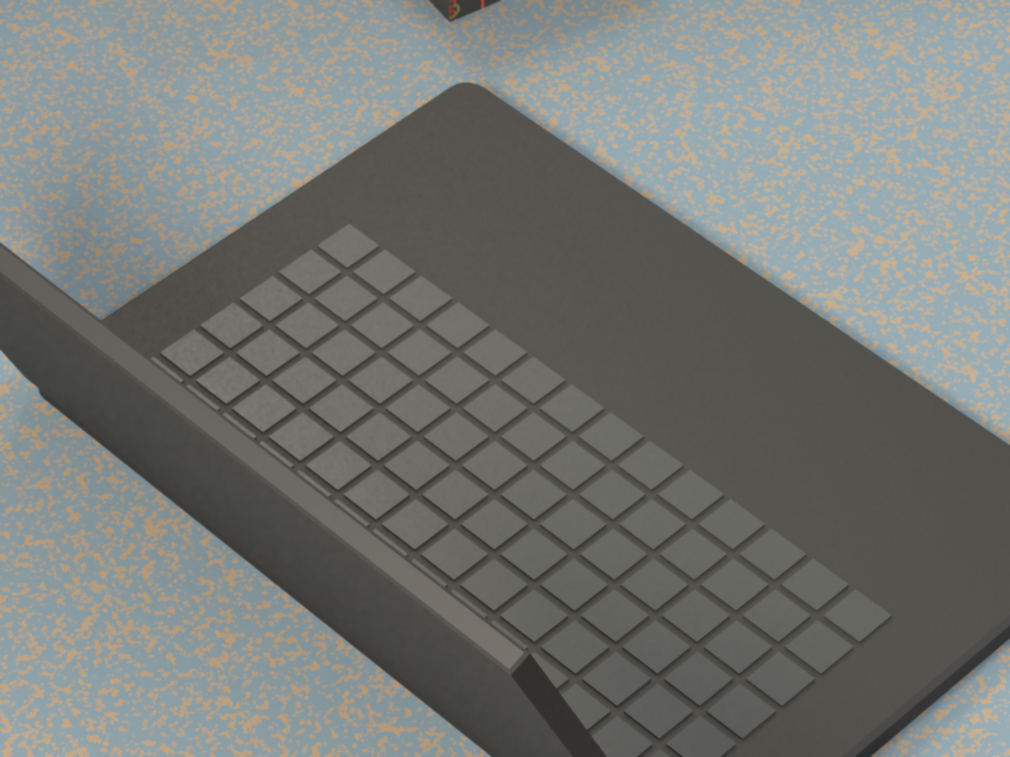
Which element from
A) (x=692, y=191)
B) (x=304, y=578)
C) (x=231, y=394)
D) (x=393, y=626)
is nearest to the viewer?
(x=393, y=626)

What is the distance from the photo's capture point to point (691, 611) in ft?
4.186

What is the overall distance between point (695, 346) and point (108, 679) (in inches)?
9.62

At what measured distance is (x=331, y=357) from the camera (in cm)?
135.6

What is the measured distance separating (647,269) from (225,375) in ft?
0.522

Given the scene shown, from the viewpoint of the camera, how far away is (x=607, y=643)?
1268 mm

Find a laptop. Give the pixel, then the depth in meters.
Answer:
[550, 453], 1.326 meters

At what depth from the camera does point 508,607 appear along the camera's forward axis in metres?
1.278

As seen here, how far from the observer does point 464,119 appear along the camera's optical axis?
1.442m

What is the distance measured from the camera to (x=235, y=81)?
147.5cm

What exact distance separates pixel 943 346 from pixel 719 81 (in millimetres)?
160

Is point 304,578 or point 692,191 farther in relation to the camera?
point 692,191

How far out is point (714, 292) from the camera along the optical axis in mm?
1379

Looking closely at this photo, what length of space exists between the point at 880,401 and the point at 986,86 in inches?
7.26

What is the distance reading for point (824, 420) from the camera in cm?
133.6

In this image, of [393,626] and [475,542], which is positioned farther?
[475,542]

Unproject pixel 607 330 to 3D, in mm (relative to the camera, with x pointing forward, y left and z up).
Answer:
(1366, -36, 17)

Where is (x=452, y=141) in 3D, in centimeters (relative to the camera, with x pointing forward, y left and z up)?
(143.4, 2.0, 8.9)
